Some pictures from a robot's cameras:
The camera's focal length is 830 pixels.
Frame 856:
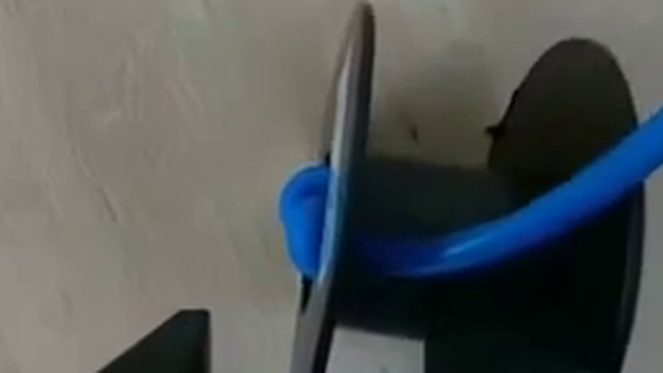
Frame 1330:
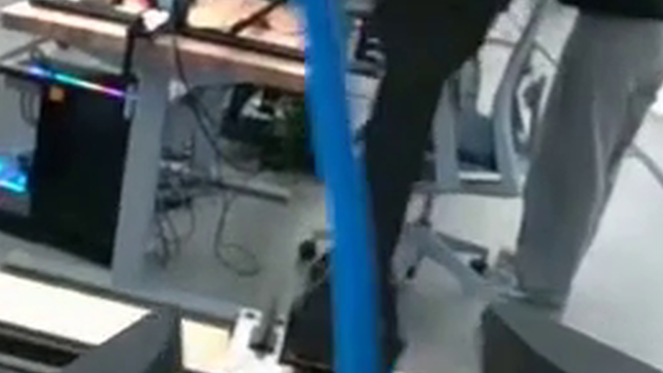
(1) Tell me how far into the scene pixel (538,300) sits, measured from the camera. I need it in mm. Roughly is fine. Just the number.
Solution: 2768
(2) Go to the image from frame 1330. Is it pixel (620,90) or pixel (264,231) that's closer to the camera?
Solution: pixel (620,90)
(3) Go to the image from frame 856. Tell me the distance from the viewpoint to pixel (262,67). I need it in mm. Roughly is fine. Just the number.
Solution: 155
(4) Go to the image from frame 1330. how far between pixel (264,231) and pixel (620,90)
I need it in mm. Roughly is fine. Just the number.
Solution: 1226
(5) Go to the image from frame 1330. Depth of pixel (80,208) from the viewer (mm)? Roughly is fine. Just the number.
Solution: 2407
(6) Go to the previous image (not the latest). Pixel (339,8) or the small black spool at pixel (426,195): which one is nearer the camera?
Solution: small black spool at pixel (426,195)
